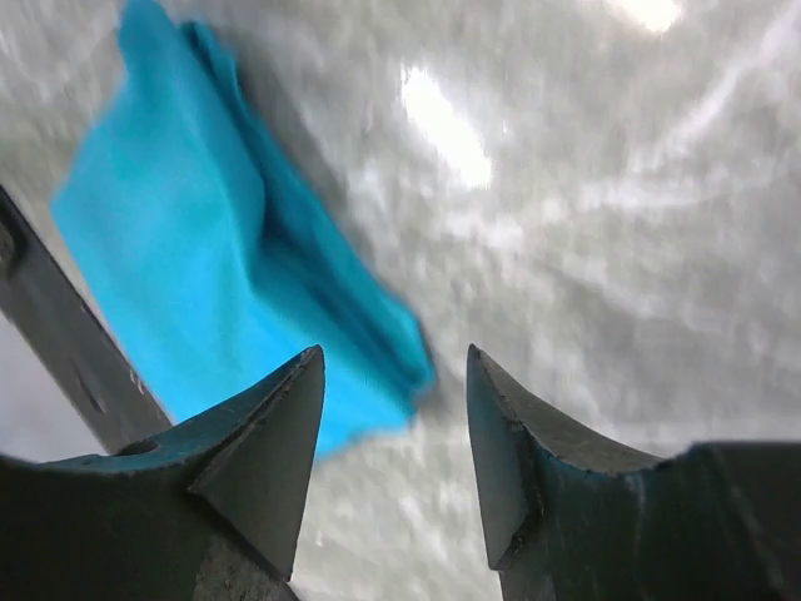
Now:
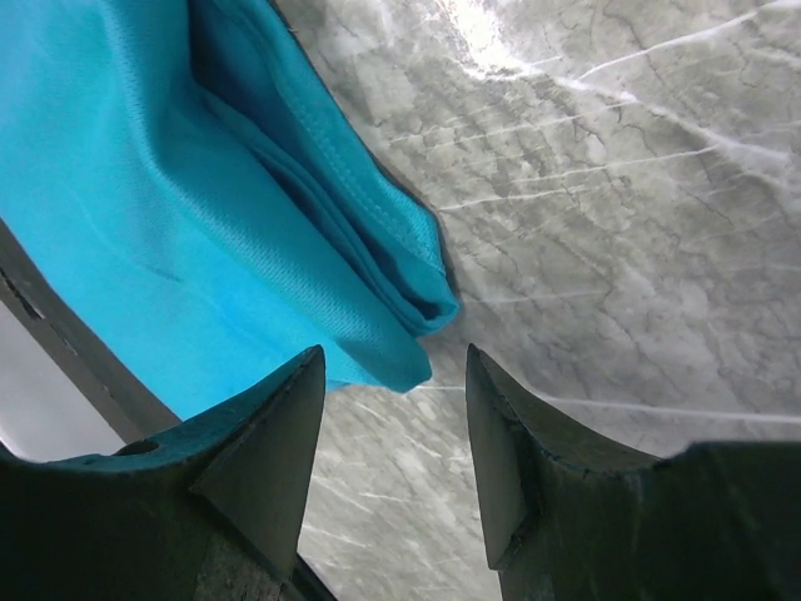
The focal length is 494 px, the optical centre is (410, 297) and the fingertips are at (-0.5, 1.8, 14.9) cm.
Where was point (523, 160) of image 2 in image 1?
[467, 285]
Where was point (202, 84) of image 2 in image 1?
[267, 240]
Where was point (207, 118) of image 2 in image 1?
[270, 260]
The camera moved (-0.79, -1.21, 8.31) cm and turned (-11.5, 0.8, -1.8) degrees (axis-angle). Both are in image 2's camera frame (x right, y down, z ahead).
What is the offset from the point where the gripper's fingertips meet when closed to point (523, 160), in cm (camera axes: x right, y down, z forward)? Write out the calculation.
In image 1: (467, 285)
Lens distortion: small
With the camera's turn undone = (467, 285) rotated by (11.5, -0.8, 1.8) degrees = (463, 186)
Parallax in x = 463 - 523 = -60 px
Pixels from centre = 463 - 410 = 53 px
Depth = (focal length * move right - pixels from centre * move ahead) / parallax = (494 * (-0.79) - 53 * 8.31) / (-60) = (-390.26 - 440.43) / (-60) = -830.69 / (-60) = 13.8 cm
Right of the camera = (x - centre x) * depth / focal length = (523 - 410) * 13.8 / 494 = 3.2 cm
Down from the camera = (y - centre y) * depth / focal length = (160 - 297) * 13.8 / 494 = -3.8 cm
Offset = (right, down, depth) - fingertips = (3.2, -3.8, 13.8) - (-0.5, 1.8, 14.9) = (3.7, -5.6, -1.1) cm
Would the fingertips close on that exact spot? no
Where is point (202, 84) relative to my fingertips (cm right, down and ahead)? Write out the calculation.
In image 1: (267, 240)
Lens distortion: small
With the camera's turn undone = (267, 240) rotated by (11.5, -0.8, 1.8) degrees = (256, 130)
Parallax in x = 256 - 202 = 54 px
Pixels from centre = 256 - 410 = -154 px
Depth = (focal length * move right - pixels from centre * move ahead) / parallax = (494 * (-0.79) - (-154) * 8.31) / 54 = (-390.26 - (-1279.74)) / 54 = 889.48 / 54 = 16.5 cm
Right of the camera = (x - centre x) * depth / focal length = (202 - 410) * 16.5 / 494 = -6.9 cm
Down from the camera = (y - centre y) * depth / focal length = (84 - 297) * 16.5 / 494 = -7.1 cm
Offset = (right, down, depth) - fingertips = (-6.9, -7.1, 16.5) - (-0.5, 1.8, 14.9) = (-6.4, -8.9, 1.6) cm
Would the fingertips close on that exact spot? no
